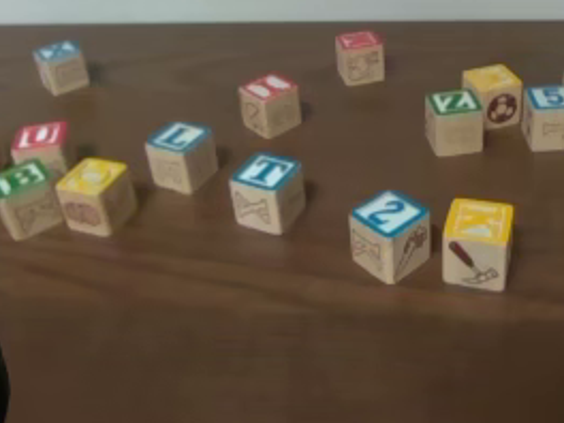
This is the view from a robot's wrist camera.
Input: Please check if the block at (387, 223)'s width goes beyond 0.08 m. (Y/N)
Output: N
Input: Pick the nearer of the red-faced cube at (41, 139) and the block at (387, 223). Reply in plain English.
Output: The block is nearer the lens.
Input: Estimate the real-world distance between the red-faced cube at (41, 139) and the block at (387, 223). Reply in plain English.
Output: Looks like 0.23 m.
